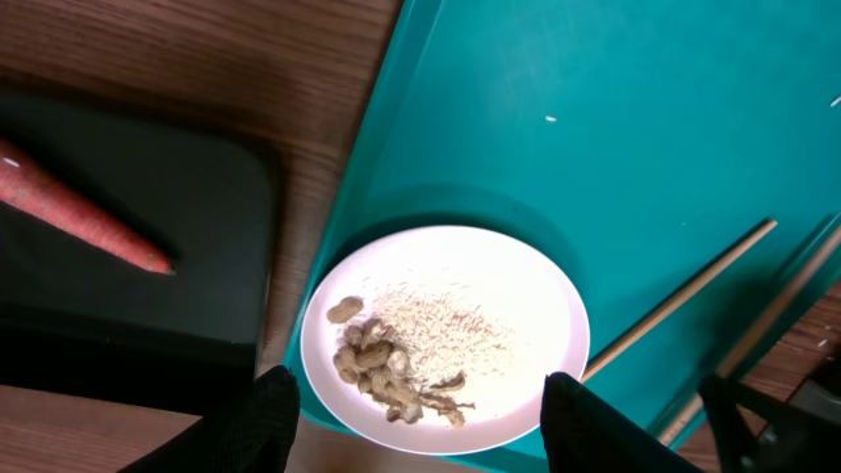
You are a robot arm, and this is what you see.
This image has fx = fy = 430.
Relative to the tapered orange carrot, is a rightward gripper move in the camera view a move toward or away from it?
away from
Holding the tapered orange carrot still, which way must the gripper be shifted, left or right as the camera sees it, to end up at the tapered orange carrot?
left
Which way should the gripper drift, left or right, to steer clear of the teal tray located at (606, 129)?
left
Should someone behind the camera, looking the same way, grab the teal tray located at (606, 129) with their left or right hand if they want to reach across their body?
left
